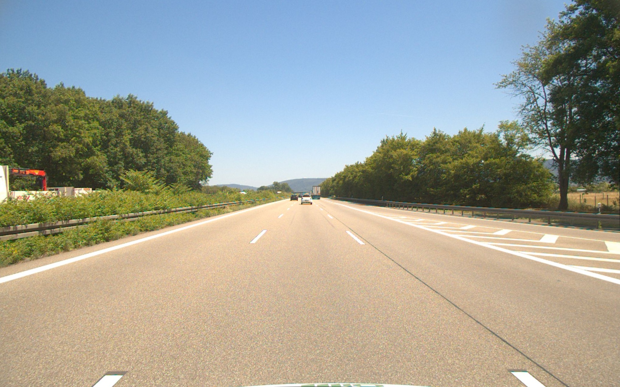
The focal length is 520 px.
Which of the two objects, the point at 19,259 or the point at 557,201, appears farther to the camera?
the point at 557,201

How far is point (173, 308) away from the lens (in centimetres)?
691

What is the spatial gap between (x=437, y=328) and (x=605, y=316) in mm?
2327

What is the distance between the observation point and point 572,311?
685cm

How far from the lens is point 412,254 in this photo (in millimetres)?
13421

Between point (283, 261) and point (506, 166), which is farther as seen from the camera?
point (506, 166)

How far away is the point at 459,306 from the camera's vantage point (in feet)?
23.7

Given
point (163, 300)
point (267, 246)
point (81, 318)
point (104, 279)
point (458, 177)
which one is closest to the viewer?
point (81, 318)

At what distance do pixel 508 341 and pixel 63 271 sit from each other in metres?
8.26

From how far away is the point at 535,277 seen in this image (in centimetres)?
977

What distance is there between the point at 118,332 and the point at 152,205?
18534 mm

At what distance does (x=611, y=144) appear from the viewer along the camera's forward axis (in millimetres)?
36900

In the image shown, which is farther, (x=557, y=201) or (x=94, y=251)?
(x=557, y=201)

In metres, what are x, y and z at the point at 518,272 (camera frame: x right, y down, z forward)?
(4.08, 1.56, 10.46)

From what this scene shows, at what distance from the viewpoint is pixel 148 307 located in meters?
7.03

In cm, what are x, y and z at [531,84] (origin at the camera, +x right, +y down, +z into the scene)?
(2200, -1023, 5305)

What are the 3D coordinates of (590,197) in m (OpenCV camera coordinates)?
(28.04, 0.72, 53.06)

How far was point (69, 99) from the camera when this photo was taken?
7616cm

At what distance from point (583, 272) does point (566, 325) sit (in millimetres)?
5001

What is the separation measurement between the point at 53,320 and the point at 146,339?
1.58m

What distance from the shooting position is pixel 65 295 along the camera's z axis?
7.69m

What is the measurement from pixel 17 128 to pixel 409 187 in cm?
5114

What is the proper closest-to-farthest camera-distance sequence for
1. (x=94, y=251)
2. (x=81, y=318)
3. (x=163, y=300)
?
(x=81, y=318) < (x=163, y=300) < (x=94, y=251)
